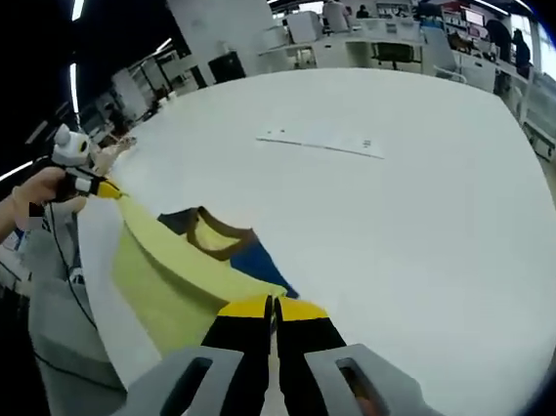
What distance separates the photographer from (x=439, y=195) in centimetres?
23.6

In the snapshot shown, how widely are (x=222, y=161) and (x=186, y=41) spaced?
134.77 inches

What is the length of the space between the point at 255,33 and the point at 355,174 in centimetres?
305.1

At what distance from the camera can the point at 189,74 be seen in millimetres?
3003

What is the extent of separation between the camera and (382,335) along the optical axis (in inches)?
6.34

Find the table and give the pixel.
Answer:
(394, 104)

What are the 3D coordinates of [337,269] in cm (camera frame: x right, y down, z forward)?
(6.9, 7.1, 22.6)

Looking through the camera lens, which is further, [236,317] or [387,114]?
[387,114]

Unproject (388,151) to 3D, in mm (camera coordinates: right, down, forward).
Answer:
(197, -100, 322)

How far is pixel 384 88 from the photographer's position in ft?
1.632

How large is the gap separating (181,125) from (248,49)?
2.327m

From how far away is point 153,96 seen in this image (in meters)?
4.486

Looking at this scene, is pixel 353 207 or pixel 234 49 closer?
pixel 353 207

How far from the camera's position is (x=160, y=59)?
370.4 cm

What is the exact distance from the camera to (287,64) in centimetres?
245.9

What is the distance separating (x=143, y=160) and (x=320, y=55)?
2050 mm

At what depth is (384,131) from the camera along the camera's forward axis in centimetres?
36.3

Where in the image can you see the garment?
(169,266)

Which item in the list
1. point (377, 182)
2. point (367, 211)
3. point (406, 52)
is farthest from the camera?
point (406, 52)
